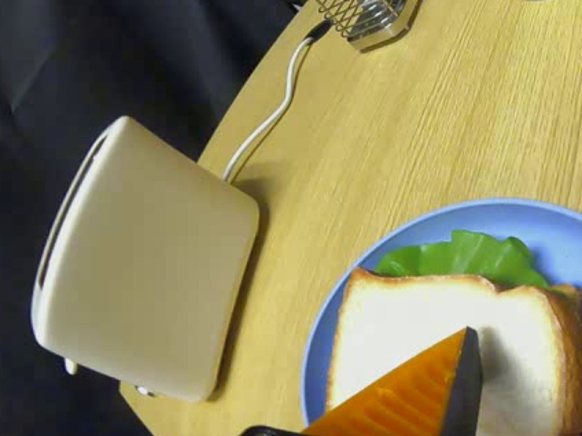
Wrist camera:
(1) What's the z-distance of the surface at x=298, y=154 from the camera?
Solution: 445 mm
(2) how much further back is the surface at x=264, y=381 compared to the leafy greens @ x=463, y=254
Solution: 122 mm
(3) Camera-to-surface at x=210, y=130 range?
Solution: 1074 mm
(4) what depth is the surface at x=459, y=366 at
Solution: 121 mm
